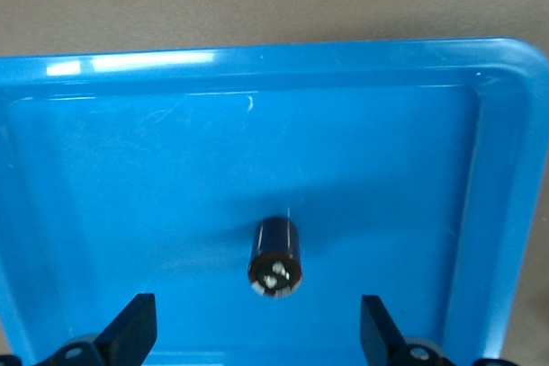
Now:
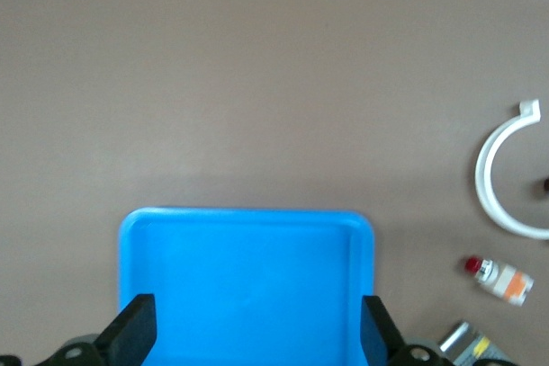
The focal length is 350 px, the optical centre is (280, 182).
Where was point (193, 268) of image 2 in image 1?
[136, 194]
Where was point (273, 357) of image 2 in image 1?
[310, 337]
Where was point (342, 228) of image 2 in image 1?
[464, 88]
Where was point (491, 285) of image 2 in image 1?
out of view
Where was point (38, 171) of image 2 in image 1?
out of view
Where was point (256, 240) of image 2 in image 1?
[265, 127]
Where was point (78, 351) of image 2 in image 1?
on the gripper
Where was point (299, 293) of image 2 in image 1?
[361, 230]
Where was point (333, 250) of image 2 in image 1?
[439, 139]
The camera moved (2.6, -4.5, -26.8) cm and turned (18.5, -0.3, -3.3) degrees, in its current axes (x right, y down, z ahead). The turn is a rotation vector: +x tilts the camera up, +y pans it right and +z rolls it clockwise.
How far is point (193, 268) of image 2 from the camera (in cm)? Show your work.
Same point in image 1: (136, 194)
Lens distortion: small
Corrected for the turn = (136, 194) rotated by (-18.5, 0.3, 3.3) degrees = (125, 303)
Disparity in x = 125 − 193 = -68 px
Pixels from centre = 125 − 280 = -155 px
Depth = (focal length × move right − pixels from centre × move ahead) ÷ disparity = (350 × 2.6 − (-155) × (-26.8)) ÷ (-68) = (910 − 4154) ÷ (-68) = -3244 ÷ (-68) = 47.7 cm
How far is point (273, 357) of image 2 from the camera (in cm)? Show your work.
Same point in image 1: (310, 337)
Lens distortion: small
Corrected for the turn = (310, 337) rotated by (-18.5, 0.3, 3.3) degrees = (304, 504)
Disparity in y = 504 − 357 = 147 px
Pixels from centre = 504 − 182 = 322 px
Depth = (focal length × move down − pixels from centre × move ahead) ÷ disparity = (350 × (-4.5) − 322 × (-26.8)) ÷ 147 = (-1575 − (-8629.6)) ÷ 147 = 7054.6 ÷ 147 = 48.0 cm
